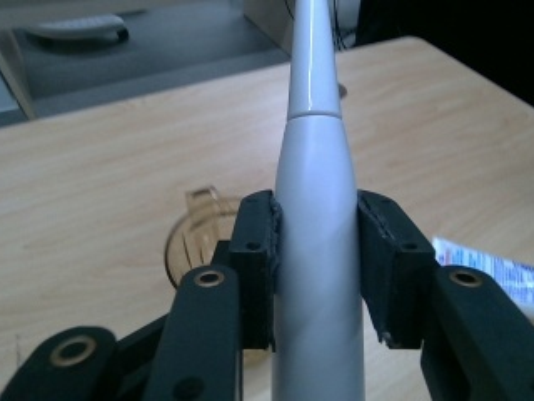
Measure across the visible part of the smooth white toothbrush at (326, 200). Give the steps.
Real size ≈ 2.1 cm
Opposite edges: (276, 200), (356, 200)
Size in the image = 356 - 276 = 80 px
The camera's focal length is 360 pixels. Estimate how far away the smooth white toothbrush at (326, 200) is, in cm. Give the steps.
Depth = focal length · real size / size in the image = 360 · 2.1 / 80 = 9.4 cm
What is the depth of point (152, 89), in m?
1.41
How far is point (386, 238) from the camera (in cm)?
7.9
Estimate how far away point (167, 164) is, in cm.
38.6
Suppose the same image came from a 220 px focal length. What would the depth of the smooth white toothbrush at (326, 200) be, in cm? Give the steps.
Depth = focal length · real size / size in the image = 220 · 2.1 / 80 = 5.8 cm
